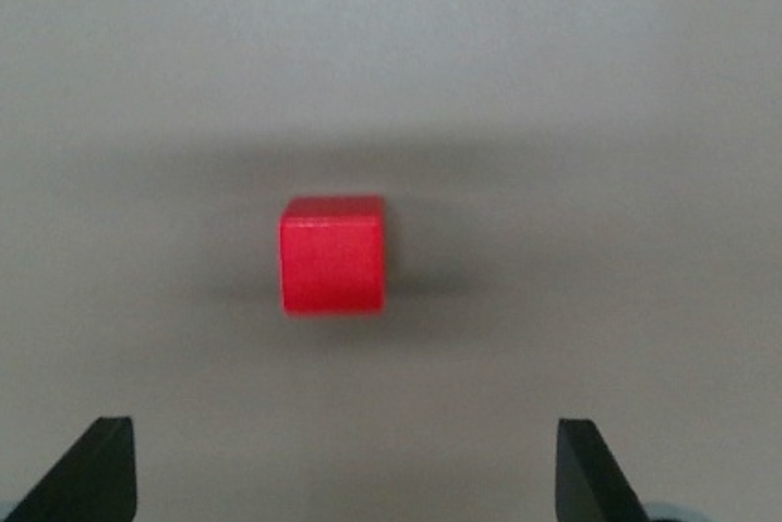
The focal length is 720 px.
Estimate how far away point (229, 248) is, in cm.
38.9
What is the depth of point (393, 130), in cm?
37.8
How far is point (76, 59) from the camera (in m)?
0.370
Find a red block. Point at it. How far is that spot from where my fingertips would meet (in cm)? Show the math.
Where the fingertips would meet: at (348, 435), depth ≈ 16.4 cm
Red block: at (332, 235), depth ≈ 34.0 cm
Forward = object depth - fingertip depth = 34.0 - 16.4 = 17.6 cm
Right of the fingertips ≈ -1.8 cm
Down from the fingertips ≈ -2.9 cm
Total distance = √(forward² + right² + down²) = √(17.6² + (-1.8)² + (-2.9)²) = 17.9 cm
